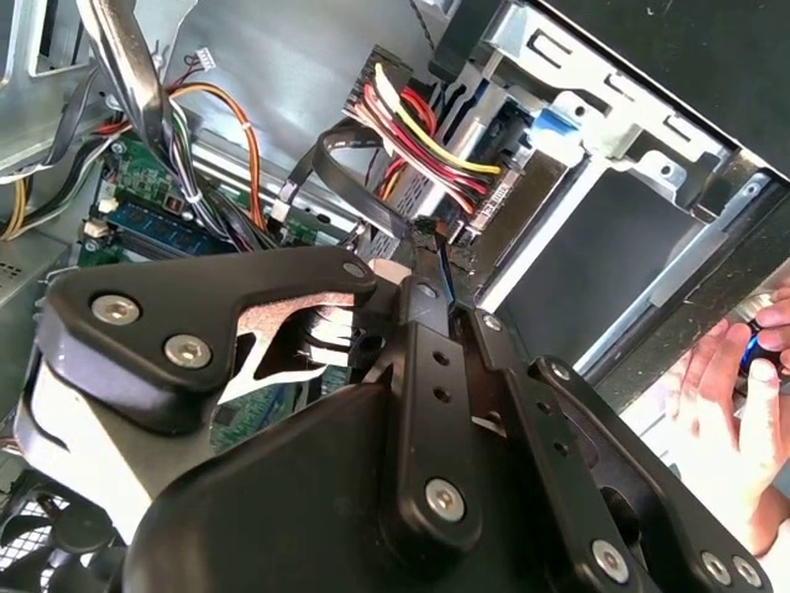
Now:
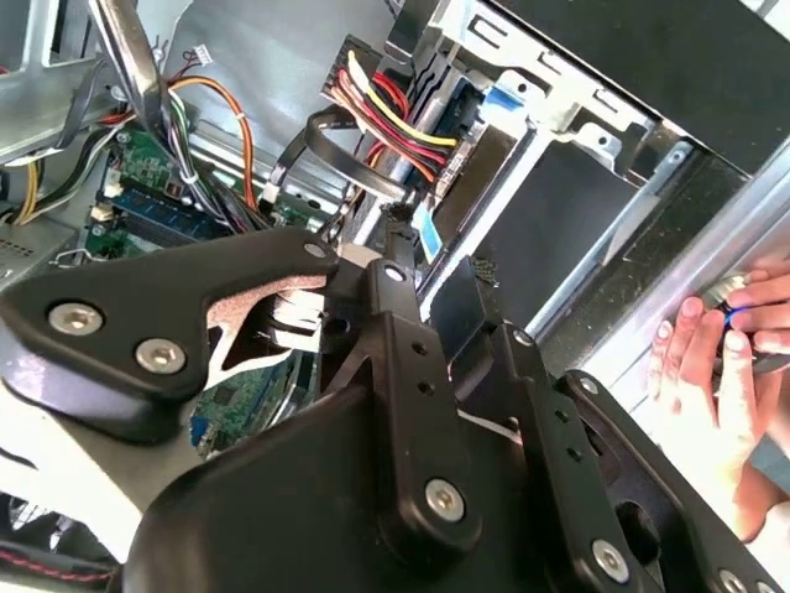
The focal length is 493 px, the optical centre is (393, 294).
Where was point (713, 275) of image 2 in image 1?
hidden
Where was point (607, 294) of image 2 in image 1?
[663, 338]
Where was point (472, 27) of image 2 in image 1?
[532, 44]
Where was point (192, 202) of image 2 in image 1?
[193, 217]
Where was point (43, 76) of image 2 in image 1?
[31, 86]
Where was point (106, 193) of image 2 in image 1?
[101, 208]
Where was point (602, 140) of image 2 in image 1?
[665, 169]
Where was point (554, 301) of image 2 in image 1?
[602, 343]
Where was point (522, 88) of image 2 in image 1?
[579, 111]
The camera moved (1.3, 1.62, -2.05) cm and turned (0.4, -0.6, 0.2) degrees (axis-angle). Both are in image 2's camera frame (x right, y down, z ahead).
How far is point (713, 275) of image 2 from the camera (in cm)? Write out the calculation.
In image 1: hidden, so can't triangulate
Depth by eye ≈ 38.9 cm
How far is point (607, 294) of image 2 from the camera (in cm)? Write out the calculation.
In image 1: (663, 338)
Lens distortion: small
Corrected for the turn = (663, 338) rotated by (-0.4, 0.6, -0.2) degrees = (670, 341)
Disparity in x = 670 − 607 = 63 px
Pixels from centre = 670 − 393 = 277 px
Depth = (focal length × move right − pixels from centre × move ahead) / disparity = (493 × 1.3 − 277 × (-2.05)) / 63 = (640.9 − (-567.85)) / 63 = 1208.75 / 63 = 19.2 cm
